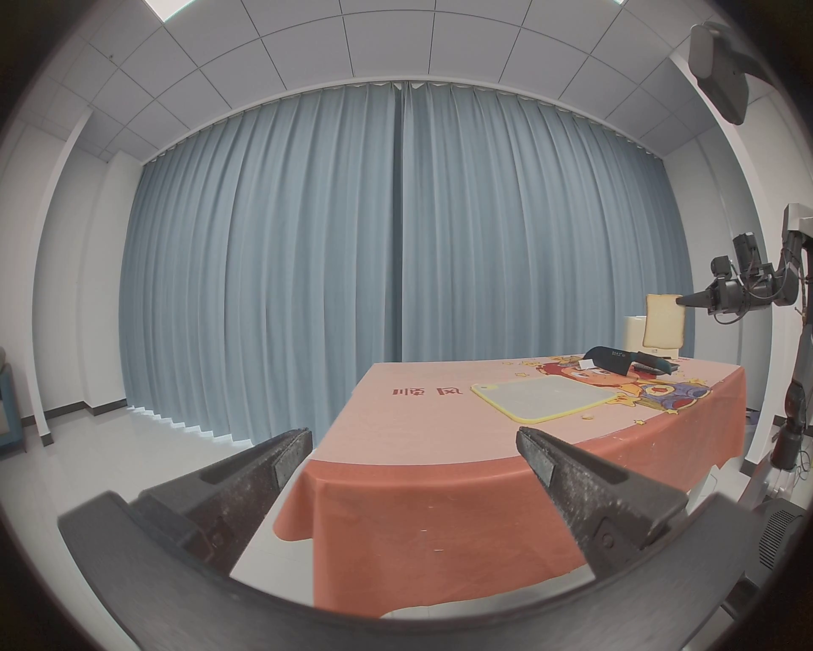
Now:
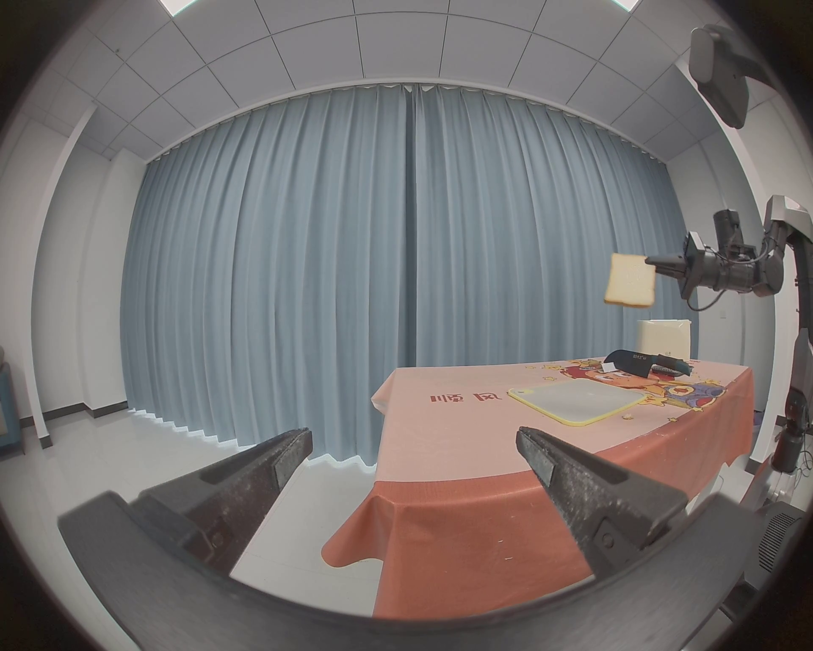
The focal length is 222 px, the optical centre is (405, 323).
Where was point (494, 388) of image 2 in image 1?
[459, 383]
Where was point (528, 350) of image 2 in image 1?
[516, 347]
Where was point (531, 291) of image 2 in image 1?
[518, 287]
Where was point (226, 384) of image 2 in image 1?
[221, 380]
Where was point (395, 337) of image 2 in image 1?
[381, 333]
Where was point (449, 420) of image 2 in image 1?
[401, 412]
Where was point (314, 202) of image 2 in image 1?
[304, 201]
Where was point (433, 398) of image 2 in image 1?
[396, 391]
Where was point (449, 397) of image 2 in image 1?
[412, 391]
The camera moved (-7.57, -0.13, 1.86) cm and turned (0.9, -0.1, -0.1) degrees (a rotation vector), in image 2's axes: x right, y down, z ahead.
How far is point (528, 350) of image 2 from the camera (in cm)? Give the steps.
In image 1: (516, 347)
Lens distortion: too large to triangulate
Estimated depth ≈ 124.4 cm
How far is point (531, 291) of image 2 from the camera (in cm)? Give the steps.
In image 1: (518, 287)
Lens distortion: too large to triangulate
Estimated depth ≈ 124.4 cm
